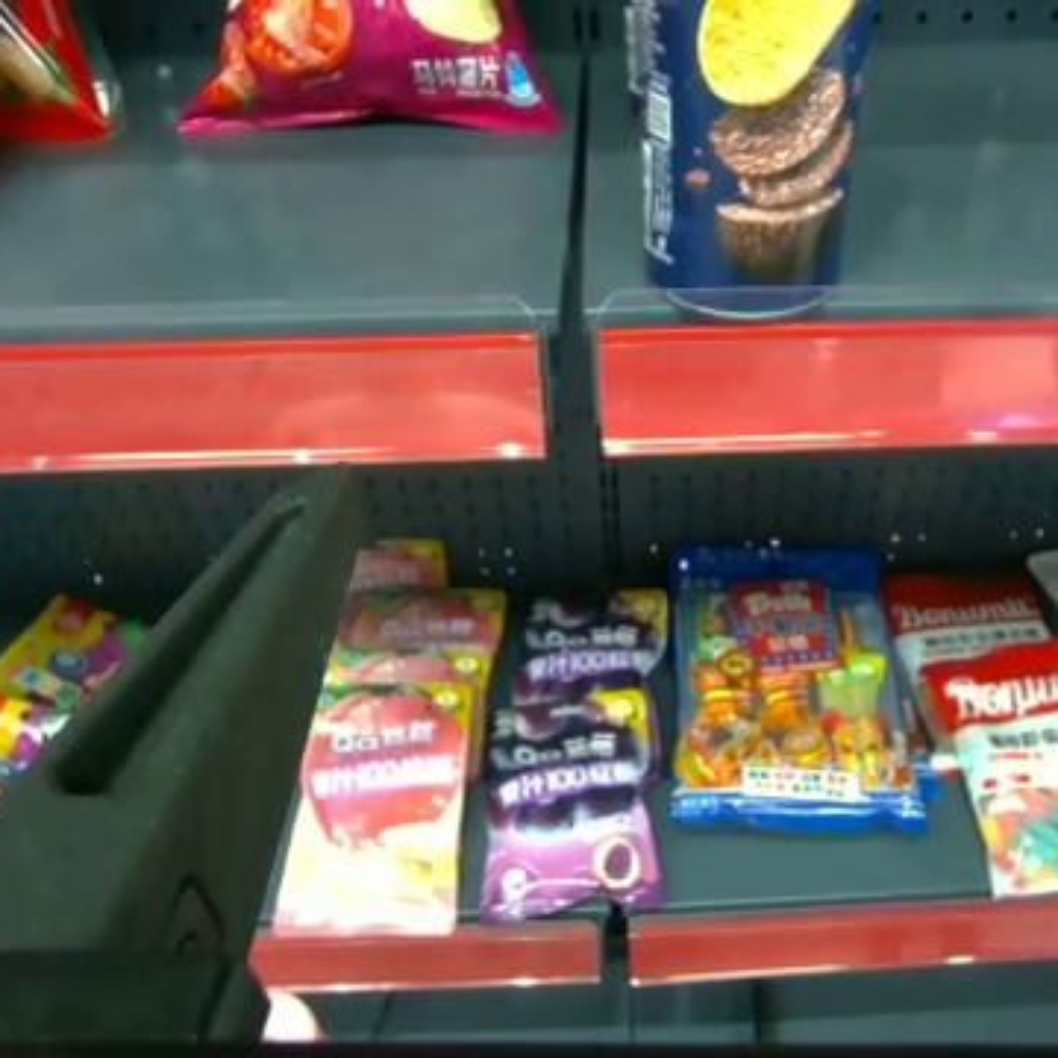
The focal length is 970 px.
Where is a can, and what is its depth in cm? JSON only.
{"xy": [756, 74], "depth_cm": 25.5}
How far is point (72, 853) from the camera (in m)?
0.074
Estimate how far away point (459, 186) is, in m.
0.383
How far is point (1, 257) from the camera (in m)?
0.344
